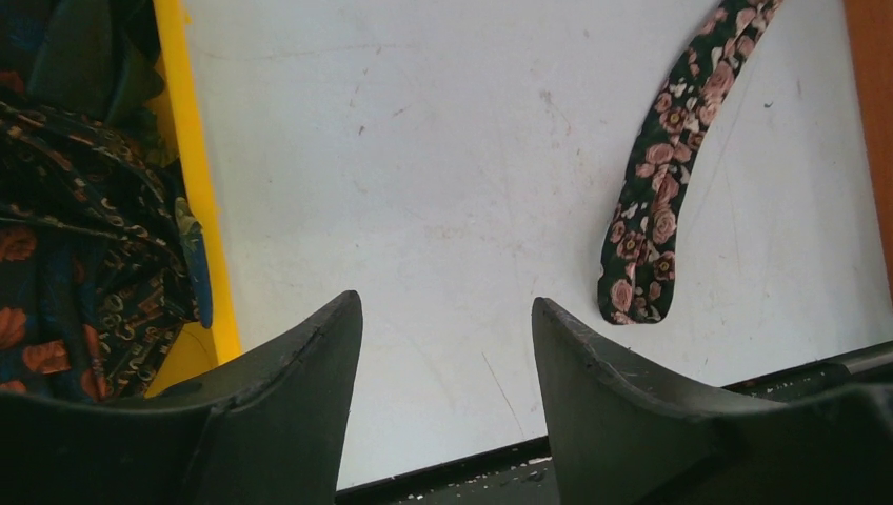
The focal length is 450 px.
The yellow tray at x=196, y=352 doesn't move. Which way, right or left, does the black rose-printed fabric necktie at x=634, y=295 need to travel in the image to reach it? left
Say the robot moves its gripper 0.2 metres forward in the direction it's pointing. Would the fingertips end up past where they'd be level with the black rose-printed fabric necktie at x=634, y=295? yes
